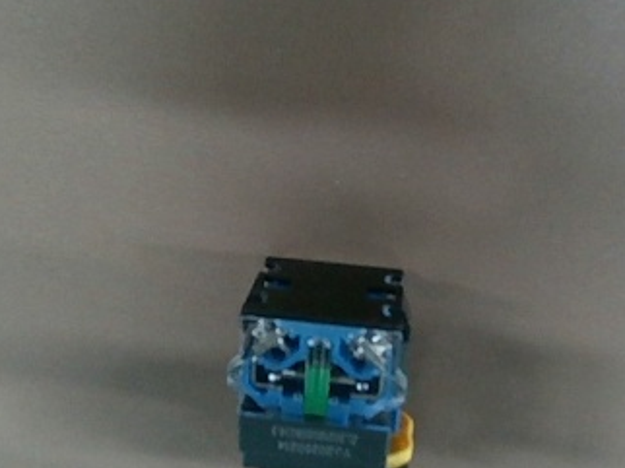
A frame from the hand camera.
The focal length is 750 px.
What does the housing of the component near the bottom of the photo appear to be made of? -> The housing appears to be made mostly of plastic.
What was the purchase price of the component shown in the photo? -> The photo cannot show that.
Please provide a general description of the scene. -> A small electrical-looking component in black and blue, with a green piece at its centre, sits near the bottom of the view. Part of a yellow piece is visible at its lower right. The rest of the scene is a plain, greyish-brown surface with soft shadows.
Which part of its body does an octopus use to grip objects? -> An octopus grips objects with the suckers on its arms.
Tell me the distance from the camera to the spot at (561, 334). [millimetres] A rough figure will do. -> around 174 millimeters
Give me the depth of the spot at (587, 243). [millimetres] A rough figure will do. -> around 164 millimeters
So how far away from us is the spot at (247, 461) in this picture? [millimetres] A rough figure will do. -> around 163 millimeters
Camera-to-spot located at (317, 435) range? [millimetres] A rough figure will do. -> around 158 millimeters
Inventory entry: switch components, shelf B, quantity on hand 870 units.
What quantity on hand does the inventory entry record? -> 870 units.
